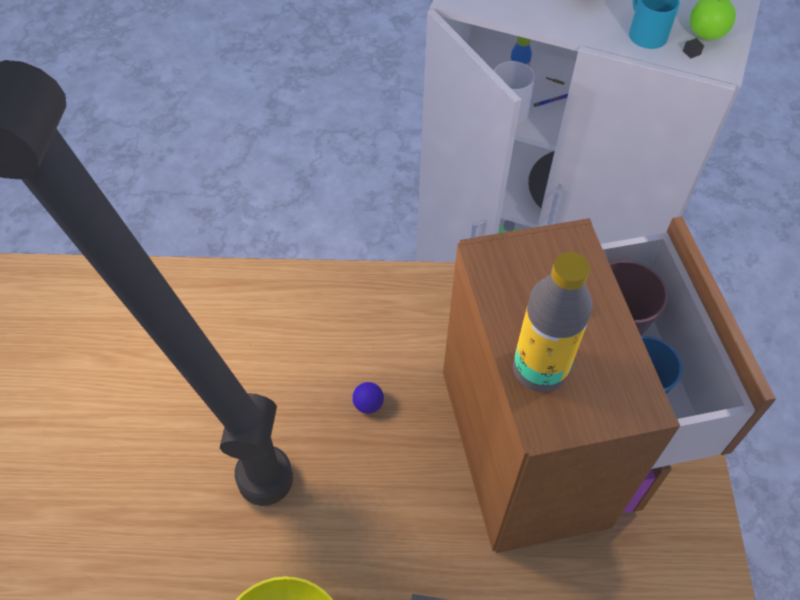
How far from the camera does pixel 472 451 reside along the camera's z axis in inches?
41.98

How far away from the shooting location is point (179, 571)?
40.63 inches

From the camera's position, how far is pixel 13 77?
565 mm

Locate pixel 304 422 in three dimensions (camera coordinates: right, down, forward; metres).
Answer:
(-0.129, 0.165, 1.143)

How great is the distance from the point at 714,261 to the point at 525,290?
162.1cm

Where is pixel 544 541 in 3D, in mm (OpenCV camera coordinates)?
(179, 299, 1052)

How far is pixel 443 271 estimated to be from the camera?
1.284m

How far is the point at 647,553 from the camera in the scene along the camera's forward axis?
1.051 metres

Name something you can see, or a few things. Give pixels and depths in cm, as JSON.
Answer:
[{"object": "ball", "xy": [368, 397], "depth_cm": 112.0}]

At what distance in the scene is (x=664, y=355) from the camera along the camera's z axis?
3.140ft

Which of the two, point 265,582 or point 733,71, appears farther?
point 733,71

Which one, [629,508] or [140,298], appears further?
[629,508]

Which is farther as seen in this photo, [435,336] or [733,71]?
[733,71]

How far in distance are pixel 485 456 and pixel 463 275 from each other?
0.716 feet

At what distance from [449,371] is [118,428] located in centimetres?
44.9

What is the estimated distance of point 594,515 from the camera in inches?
39.59

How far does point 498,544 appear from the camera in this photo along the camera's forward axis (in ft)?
3.354

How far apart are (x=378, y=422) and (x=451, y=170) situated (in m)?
0.865
